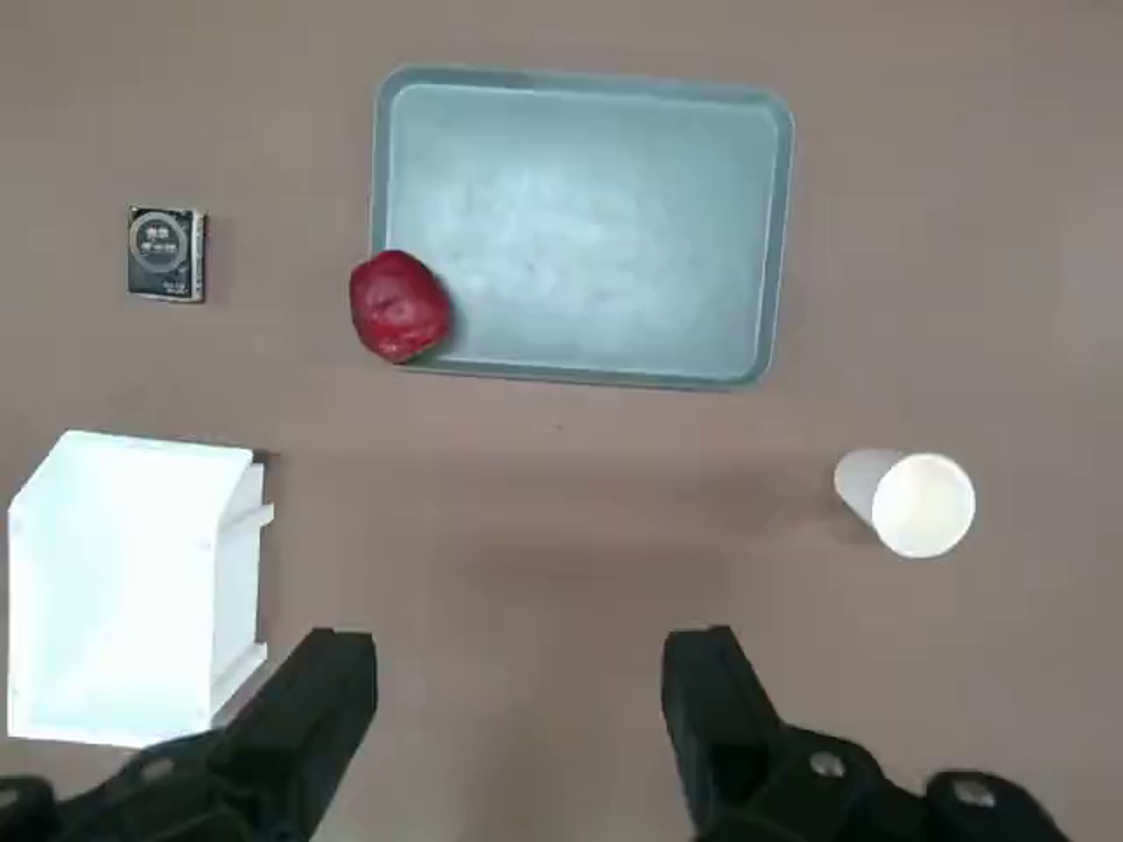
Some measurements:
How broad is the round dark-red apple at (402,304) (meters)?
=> About 0.076 meters across.
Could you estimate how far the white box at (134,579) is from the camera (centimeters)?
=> The camera is 56.6 centimeters from the white box at (134,579).
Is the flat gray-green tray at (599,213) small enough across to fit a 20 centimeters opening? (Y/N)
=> N
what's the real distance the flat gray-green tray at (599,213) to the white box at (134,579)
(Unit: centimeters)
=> The distance is about 50.0 centimeters.
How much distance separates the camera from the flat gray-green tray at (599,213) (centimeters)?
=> I'd estimate 57.8 centimeters.
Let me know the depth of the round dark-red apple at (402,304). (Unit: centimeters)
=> 52.3 centimeters.
